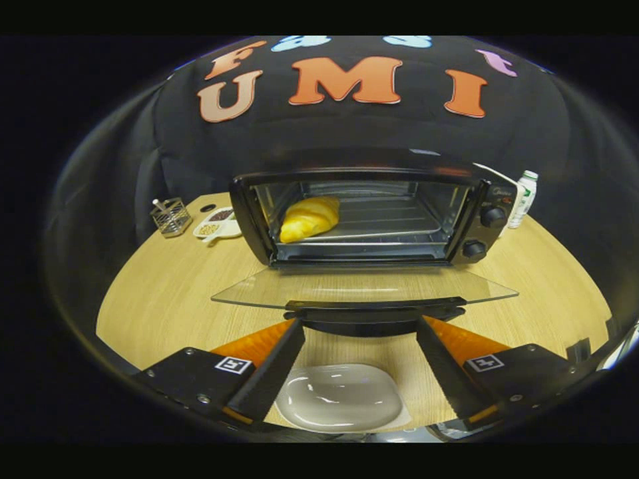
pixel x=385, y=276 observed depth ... 0.342 meters
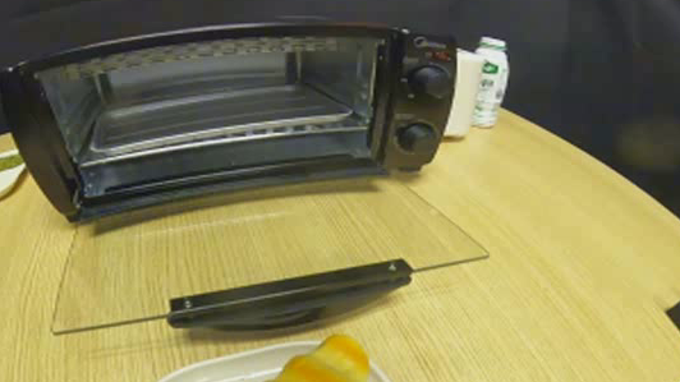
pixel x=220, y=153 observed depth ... 0.357 meters
